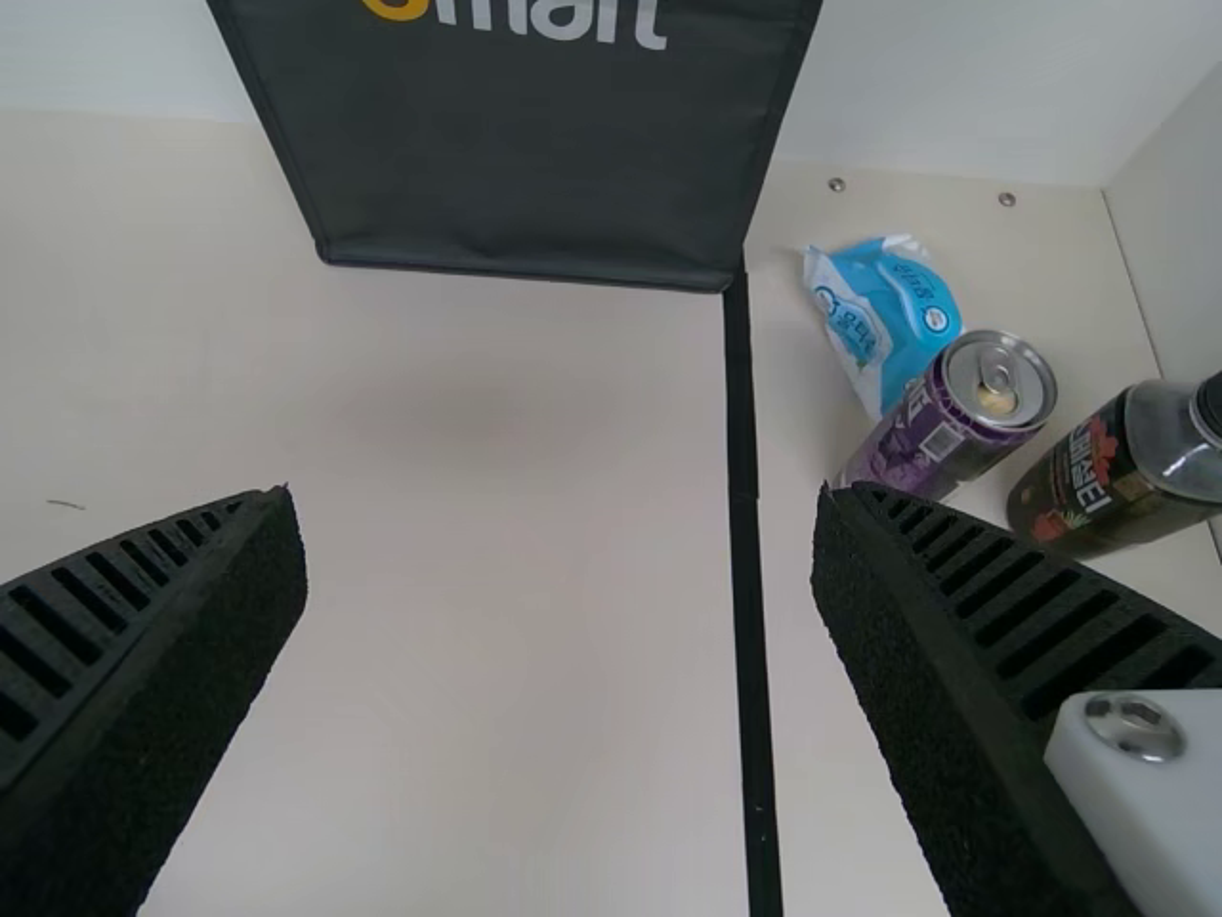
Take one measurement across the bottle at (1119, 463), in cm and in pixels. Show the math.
Physical size: about 7.5 cm
Edges: (1104, 408), (1141, 542)
Size in the image = sqrt((1141 - 1104)^2 + (542 - 408)^2) = 139 px
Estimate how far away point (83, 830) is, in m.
0.063
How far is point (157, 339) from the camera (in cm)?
48.4
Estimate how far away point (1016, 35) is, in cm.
49.6
